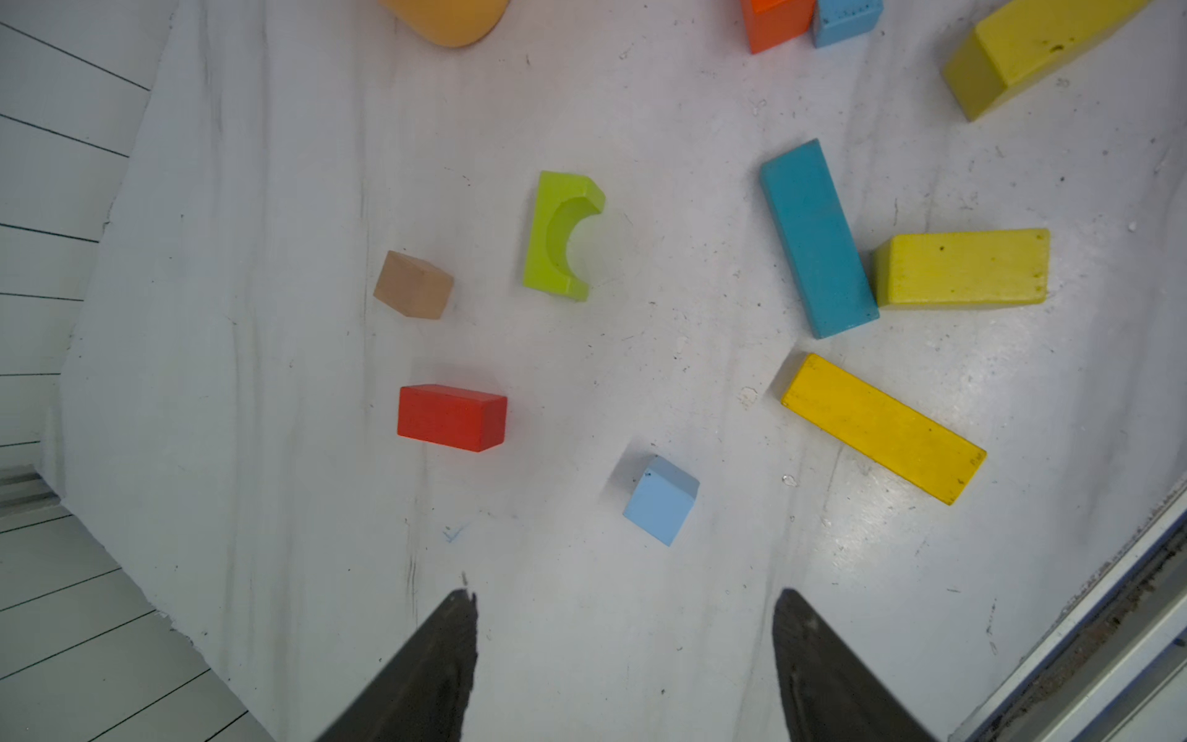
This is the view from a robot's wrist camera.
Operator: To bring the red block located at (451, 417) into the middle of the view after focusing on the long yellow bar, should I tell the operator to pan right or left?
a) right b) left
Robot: b
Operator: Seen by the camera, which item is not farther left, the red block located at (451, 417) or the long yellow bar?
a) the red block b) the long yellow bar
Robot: b
